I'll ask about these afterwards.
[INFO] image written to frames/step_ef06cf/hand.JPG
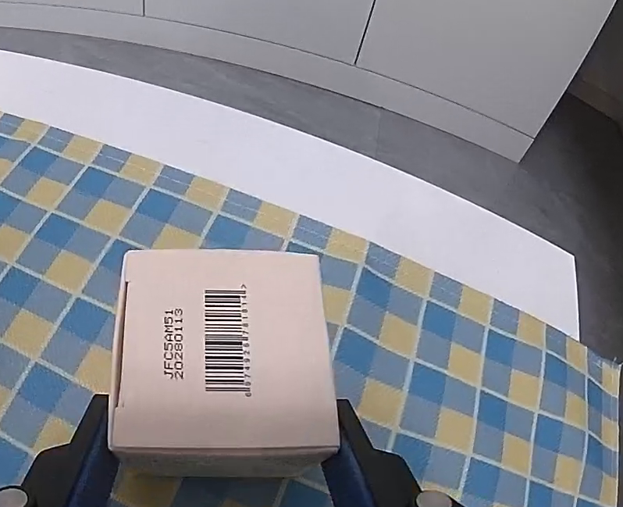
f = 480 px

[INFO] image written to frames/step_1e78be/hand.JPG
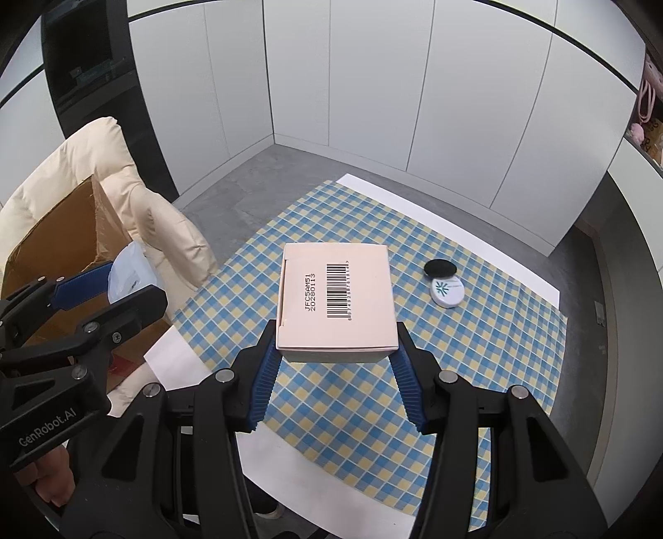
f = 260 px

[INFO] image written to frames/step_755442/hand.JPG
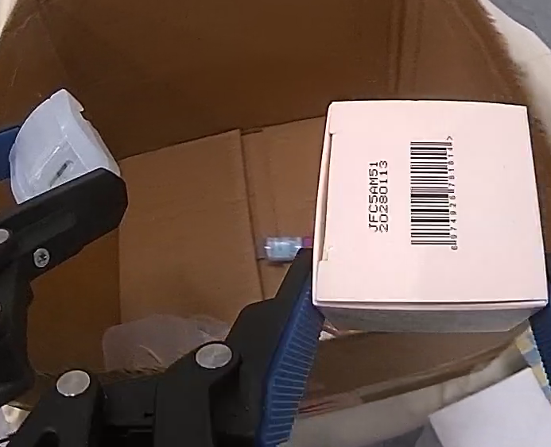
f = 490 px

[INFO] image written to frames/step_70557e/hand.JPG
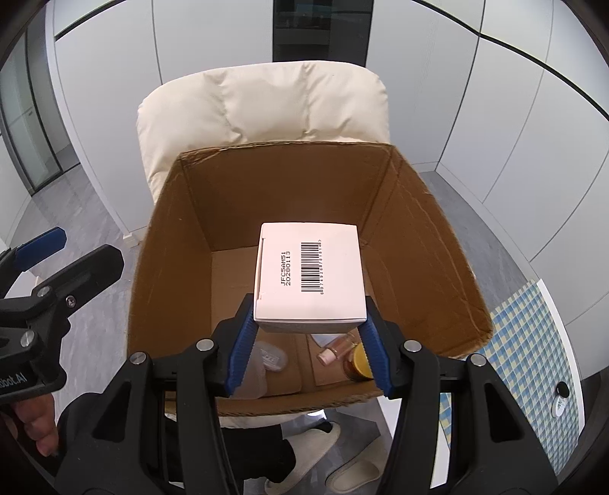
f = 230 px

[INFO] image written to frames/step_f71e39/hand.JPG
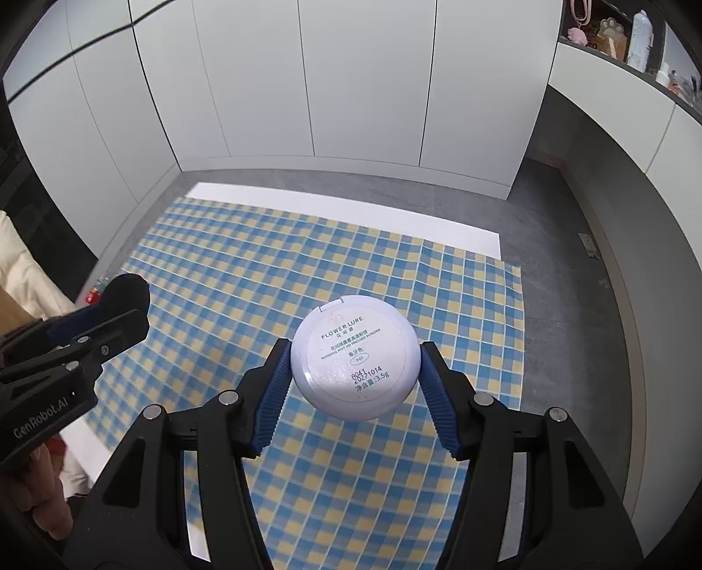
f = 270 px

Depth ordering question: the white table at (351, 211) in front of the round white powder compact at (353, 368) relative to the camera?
no

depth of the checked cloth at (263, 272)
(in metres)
approximately 0.321 meters

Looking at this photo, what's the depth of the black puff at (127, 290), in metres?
approximately 0.119 meters

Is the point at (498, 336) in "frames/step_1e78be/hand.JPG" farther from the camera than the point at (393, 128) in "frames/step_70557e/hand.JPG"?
no

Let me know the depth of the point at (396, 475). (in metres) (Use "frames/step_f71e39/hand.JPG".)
approximately 0.192 meters

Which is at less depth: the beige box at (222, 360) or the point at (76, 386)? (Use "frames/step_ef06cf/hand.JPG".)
the beige box at (222, 360)

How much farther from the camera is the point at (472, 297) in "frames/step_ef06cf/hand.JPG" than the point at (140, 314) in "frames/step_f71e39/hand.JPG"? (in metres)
0.070 meters

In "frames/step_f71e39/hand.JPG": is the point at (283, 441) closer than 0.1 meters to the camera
no

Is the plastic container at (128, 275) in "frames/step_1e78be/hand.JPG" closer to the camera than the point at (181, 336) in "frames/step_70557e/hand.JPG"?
yes

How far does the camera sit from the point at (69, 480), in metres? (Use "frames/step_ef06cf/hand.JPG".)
approximately 0.073 meters

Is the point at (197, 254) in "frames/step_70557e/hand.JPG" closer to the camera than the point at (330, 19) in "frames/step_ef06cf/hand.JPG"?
yes

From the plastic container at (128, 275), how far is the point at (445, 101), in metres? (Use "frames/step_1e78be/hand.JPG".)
approximately 1.162 meters

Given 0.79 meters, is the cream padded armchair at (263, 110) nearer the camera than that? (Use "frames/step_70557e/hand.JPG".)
yes

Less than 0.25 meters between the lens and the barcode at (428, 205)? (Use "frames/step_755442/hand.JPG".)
yes

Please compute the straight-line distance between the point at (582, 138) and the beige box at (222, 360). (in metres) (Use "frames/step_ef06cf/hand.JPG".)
approximately 1.511 meters

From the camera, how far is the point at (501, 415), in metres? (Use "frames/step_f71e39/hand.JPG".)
approximately 0.064 meters

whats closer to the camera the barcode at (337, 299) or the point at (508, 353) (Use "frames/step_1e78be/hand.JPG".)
the barcode at (337, 299)

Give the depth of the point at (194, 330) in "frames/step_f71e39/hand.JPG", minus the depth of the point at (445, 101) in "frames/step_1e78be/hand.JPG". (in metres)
-0.565 meters

